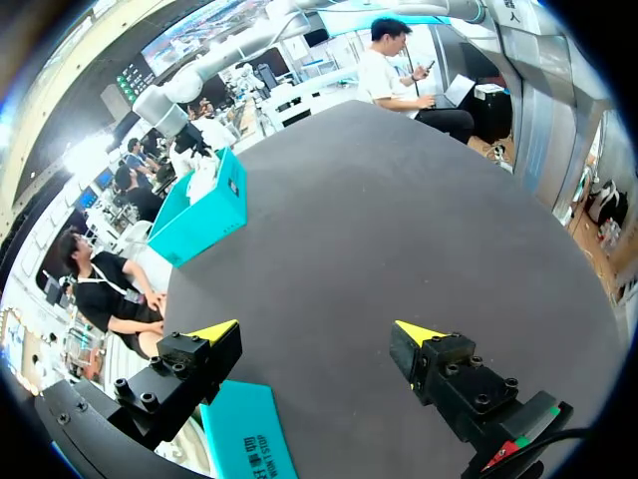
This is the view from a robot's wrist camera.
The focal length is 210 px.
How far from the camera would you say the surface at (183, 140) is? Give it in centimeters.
Its depth is about 53.1 centimeters.

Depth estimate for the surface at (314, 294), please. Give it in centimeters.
Looks like 35.1 centimeters.

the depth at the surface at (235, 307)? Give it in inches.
Roughly 15.5 inches from the viewpoint.

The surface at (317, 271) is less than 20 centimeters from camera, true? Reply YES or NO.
NO

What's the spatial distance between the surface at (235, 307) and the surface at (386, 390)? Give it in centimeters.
About 31.8 centimeters apart.

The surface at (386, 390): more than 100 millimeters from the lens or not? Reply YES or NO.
YES

